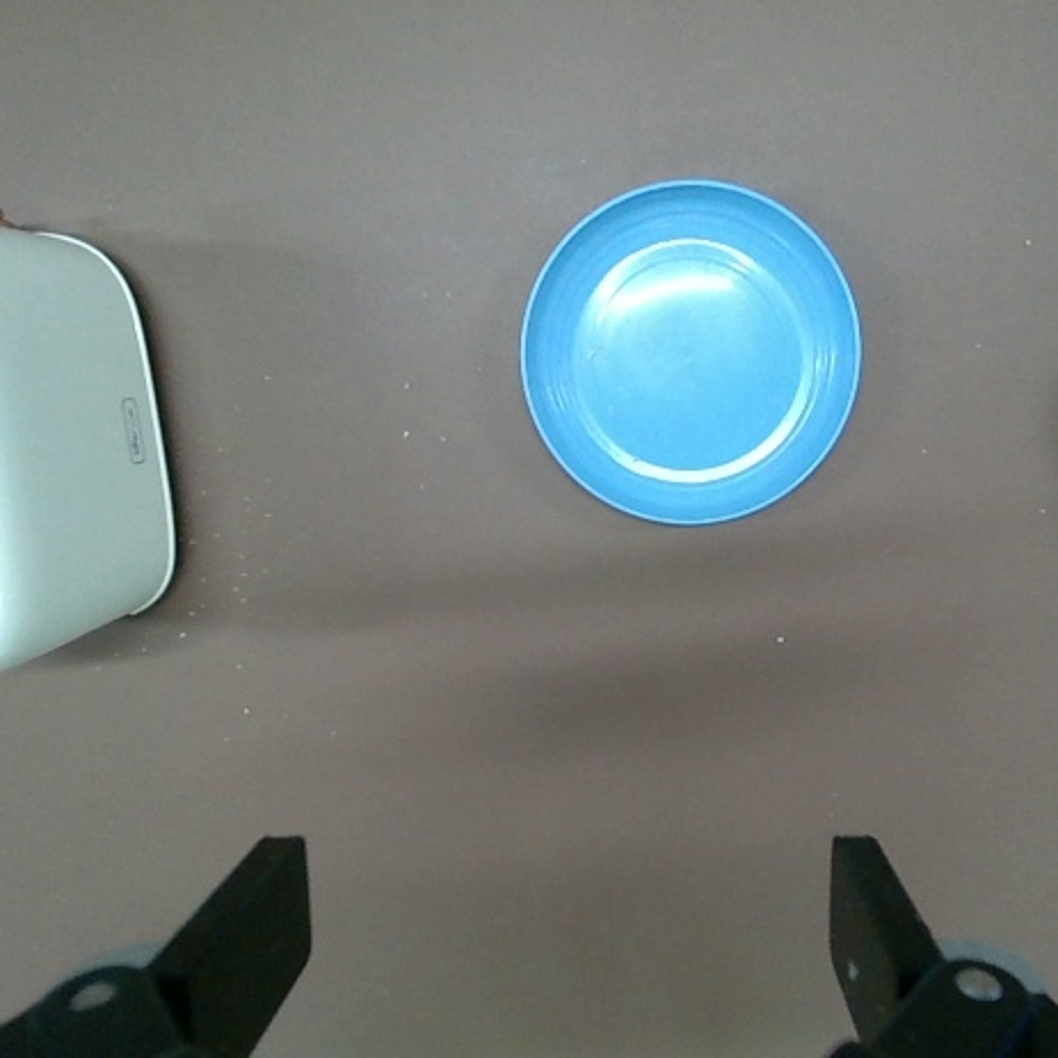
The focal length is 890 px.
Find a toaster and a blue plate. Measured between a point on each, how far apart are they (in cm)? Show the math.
Toaster: pixel (30, 474), depth: about 41.7 cm
Blue plate: pixel (691, 343), depth: about 53.1 cm
Gap in the image plane: about 33.2 cm
Depth gap = 53.1 - 41.7 = 11.4 cm
Straight-line distance = sqrt(gap in the image plane^2 + depth gap^2) = sqrt(33.2^2 + 11.4^2) = 35.1 cm
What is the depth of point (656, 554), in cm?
56.2
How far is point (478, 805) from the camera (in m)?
0.59
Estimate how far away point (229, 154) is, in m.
0.52
